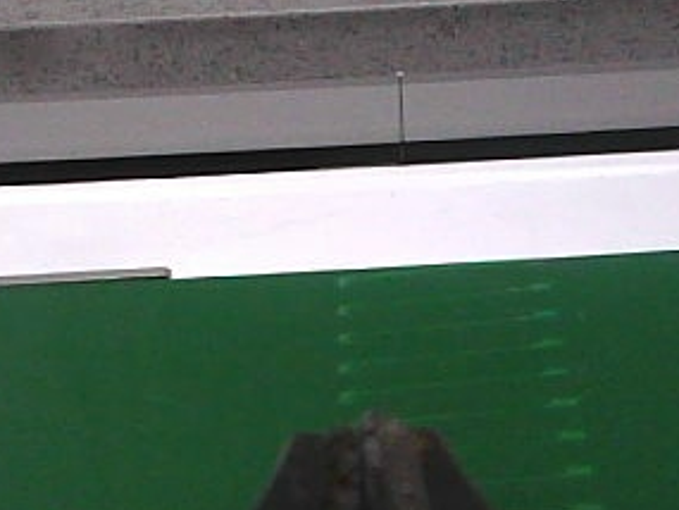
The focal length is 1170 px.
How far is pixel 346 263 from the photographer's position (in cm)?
56.6

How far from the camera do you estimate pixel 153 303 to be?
447mm

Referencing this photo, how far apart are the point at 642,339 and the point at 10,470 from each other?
0.221 meters

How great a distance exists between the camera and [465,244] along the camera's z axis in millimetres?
570

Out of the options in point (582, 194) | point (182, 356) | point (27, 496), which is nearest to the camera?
point (27, 496)

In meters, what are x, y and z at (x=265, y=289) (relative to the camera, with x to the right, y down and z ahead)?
(-0.028, 0.013, 0.448)

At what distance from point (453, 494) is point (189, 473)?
0.957 ft

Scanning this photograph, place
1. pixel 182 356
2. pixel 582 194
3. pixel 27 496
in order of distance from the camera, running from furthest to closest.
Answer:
pixel 582 194 > pixel 182 356 > pixel 27 496

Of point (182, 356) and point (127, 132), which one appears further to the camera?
point (127, 132)

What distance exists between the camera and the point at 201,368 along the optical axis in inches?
16.48

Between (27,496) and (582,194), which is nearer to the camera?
(27,496)

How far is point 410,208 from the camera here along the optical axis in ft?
1.954

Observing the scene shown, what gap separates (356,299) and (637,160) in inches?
9.37

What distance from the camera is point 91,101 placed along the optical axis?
60.7 centimetres

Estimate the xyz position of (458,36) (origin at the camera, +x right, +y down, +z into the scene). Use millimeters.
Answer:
(59, -108, 576)

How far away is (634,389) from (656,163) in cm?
24.4

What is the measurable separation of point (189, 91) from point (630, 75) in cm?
22.6

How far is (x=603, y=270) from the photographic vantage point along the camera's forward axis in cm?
44.2

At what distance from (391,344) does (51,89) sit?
0.888 feet

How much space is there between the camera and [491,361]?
1.348ft

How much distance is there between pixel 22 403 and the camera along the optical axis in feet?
1.350

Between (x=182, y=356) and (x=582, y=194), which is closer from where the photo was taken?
(x=182, y=356)

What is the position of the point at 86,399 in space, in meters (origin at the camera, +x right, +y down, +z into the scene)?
(-0.088, 0.050, 0.411)
